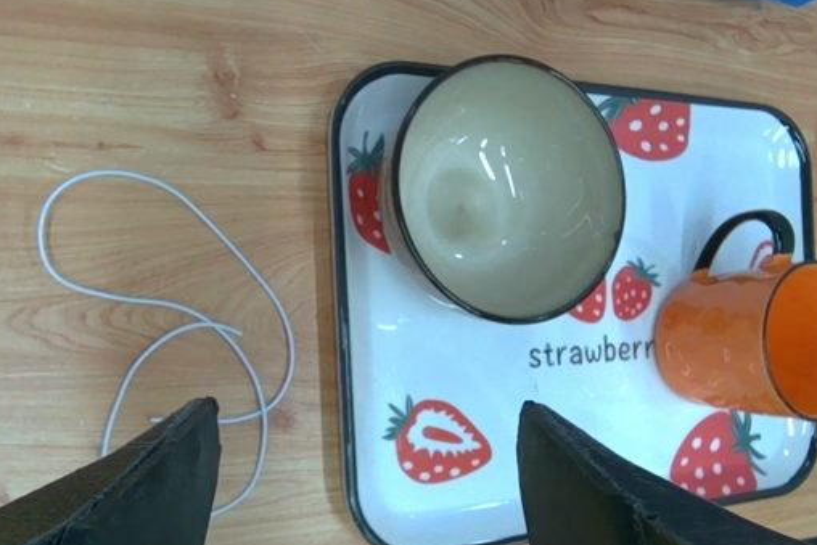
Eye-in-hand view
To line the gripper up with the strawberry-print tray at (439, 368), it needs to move 3.7 cm right.
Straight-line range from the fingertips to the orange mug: 30.2 cm.
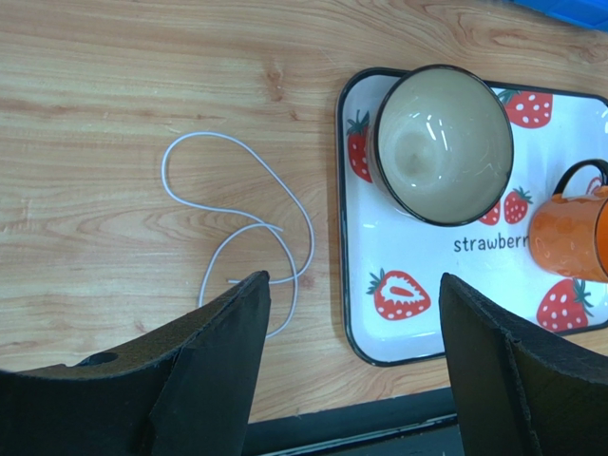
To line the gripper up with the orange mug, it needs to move 20.9 cm right.
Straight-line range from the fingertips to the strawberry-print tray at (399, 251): 24.0 cm.
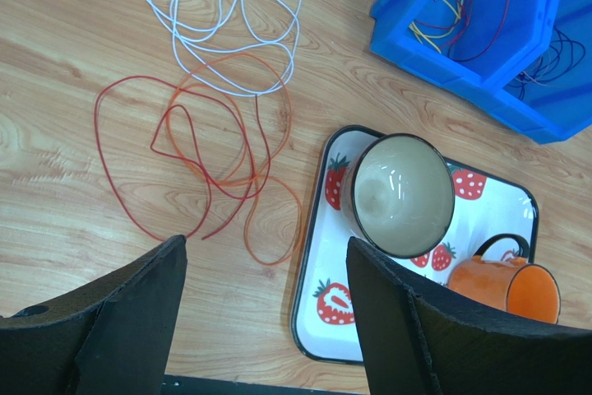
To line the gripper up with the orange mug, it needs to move 29.2 cm right.
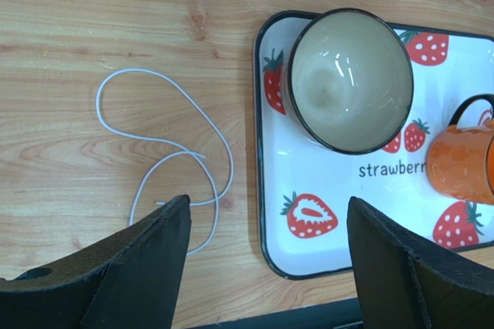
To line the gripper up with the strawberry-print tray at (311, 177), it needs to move 4.2 cm right.
